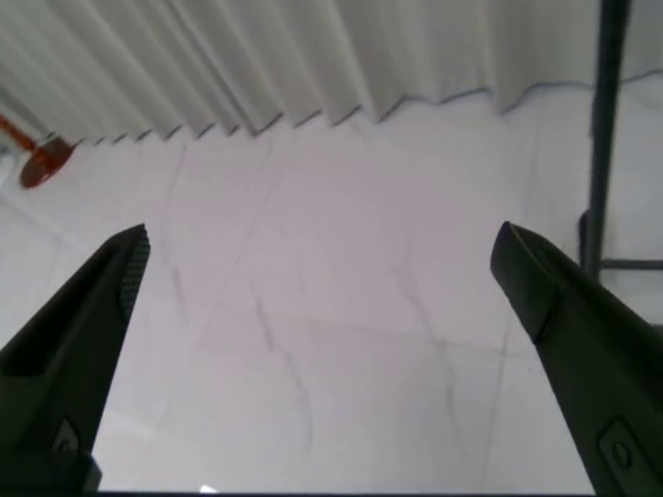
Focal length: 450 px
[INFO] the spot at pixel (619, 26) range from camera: 50 centimeters.
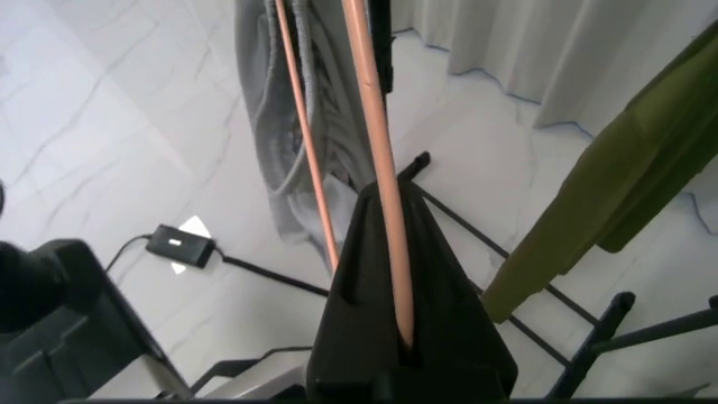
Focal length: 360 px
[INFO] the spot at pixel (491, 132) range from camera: 134 centimeters.
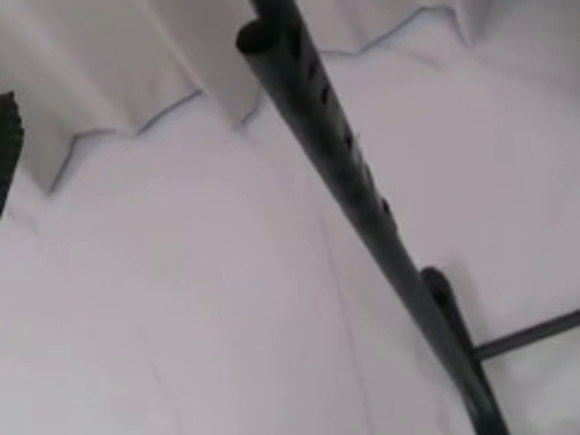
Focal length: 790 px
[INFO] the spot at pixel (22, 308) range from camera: 136 centimeters.
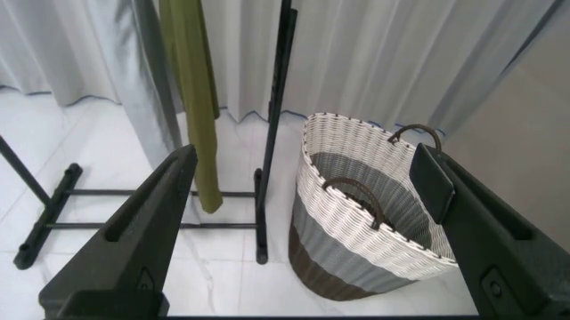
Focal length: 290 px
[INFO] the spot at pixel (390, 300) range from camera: 94 centimeters.
